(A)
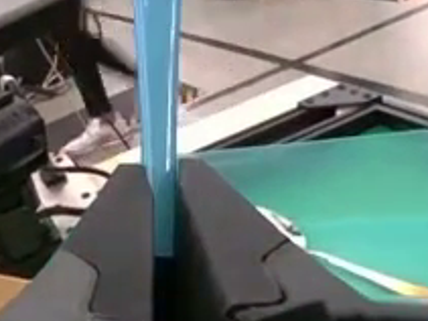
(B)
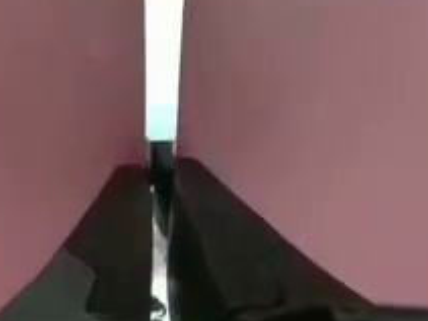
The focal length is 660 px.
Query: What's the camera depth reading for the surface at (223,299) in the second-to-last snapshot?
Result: From where the picture was taken, the surface at (223,299) in the second-to-last snapshot is about 2.7 inches away.
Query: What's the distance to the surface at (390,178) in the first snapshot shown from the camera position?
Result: Along the camera's viewing axis, the surface at (390,178) in the first snapshot shown is 21.2 inches out.
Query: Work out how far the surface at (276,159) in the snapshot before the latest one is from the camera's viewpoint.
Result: The surface at (276,159) in the snapshot before the latest one appears at a camera distance of 22.1 inches.
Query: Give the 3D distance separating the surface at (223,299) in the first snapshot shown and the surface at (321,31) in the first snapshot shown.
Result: The direct distance between the surface at (223,299) in the first snapshot shown and the surface at (321,31) in the first snapshot shown works out to 142.8 inches.
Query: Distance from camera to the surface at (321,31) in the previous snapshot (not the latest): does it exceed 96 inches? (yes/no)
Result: yes
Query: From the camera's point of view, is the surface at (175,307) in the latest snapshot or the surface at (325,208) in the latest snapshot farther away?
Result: Between the surface at (325,208) in the latest snapshot and the surface at (175,307) in the latest snapshot, the greater distance from the camera belongs to the surface at (325,208) in the latest snapshot.
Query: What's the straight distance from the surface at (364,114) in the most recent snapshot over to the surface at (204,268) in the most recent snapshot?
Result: The estimated distance from the surface at (204,268) in the most recent snapshot to the surface at (364,114) in the most recent snapshot is 2.4 inches.
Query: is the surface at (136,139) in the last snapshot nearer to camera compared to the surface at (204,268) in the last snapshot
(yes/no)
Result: no
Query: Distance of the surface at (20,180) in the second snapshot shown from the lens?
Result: The camera is separated from the surface at (20,180) in the second snapshot shown by 4.5 inches.
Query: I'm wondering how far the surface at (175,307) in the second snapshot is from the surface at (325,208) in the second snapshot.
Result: A string stretched from the surface at (325,208) in the second snapshot to the surface at (175,307) in the second snapshot would measure 2.0 inches.
